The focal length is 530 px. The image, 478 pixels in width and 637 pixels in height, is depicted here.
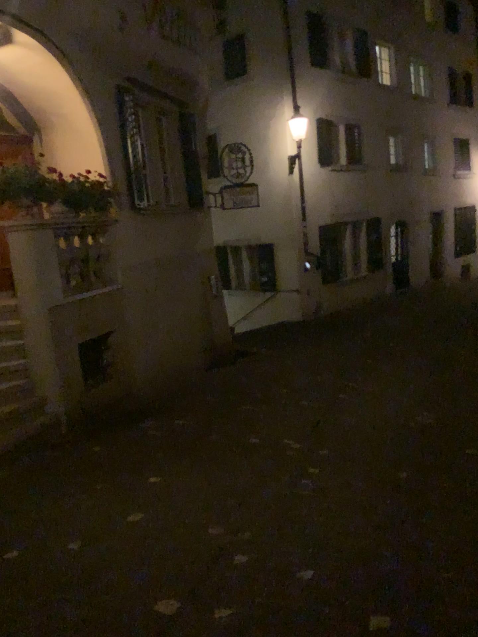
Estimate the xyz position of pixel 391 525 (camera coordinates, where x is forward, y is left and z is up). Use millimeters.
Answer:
(3348, -973, -1359)

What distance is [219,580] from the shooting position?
287 cm

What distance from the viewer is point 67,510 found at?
3762 millimetres

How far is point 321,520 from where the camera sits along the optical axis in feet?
11.4

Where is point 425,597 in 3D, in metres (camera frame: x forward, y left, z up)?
(2.60, -0.93, -1.41)

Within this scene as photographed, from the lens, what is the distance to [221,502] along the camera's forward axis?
12.7ft

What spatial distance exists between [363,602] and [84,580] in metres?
1.50

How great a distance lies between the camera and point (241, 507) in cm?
377

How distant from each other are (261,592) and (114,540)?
3.58 feet

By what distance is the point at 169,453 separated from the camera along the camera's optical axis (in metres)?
4.92

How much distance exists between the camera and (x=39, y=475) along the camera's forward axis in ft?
14.4

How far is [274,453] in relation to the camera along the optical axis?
486 cm

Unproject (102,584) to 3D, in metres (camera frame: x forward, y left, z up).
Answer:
(2.86, 0.74, -1.48)

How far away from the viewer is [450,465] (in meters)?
4.26
